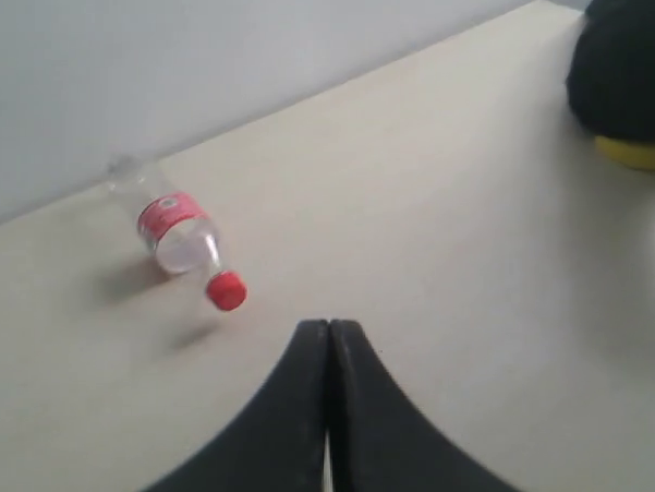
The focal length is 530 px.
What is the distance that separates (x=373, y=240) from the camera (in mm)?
532

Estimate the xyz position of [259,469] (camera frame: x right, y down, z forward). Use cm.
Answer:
(-0.8, 2.6, 6.5)

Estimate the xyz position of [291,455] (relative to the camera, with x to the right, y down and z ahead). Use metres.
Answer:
(-0.004, 0.026, 0.069)

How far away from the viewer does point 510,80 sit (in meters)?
0.75

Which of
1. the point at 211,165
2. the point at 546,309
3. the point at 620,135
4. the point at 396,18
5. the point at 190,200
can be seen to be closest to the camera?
the point at 546,309

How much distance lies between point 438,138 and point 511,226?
17.2 cm

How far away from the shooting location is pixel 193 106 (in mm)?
661

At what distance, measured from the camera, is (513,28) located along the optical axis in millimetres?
868

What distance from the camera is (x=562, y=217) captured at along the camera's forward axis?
0.54 m

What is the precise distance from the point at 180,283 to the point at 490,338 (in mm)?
282

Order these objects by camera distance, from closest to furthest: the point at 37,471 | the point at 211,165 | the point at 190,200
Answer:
the point at 37,471 → the point at 190,200 → the point at 211,165

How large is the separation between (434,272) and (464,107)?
304 mm

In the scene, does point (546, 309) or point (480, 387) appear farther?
point (546, 309)

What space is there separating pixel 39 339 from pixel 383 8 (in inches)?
23.96

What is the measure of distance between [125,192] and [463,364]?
0.41 meters

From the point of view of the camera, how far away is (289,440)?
0.239 feet

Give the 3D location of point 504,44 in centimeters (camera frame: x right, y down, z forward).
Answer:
(27.7, -31.6, 83.0)

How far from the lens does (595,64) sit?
58.6 cm

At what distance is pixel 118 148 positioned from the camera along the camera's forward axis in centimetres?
63.3

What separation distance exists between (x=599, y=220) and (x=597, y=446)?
0.783 feet

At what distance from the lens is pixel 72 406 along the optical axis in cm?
42.3

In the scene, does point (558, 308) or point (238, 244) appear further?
point (238, 244)

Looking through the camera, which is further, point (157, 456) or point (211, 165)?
point (211, 165)
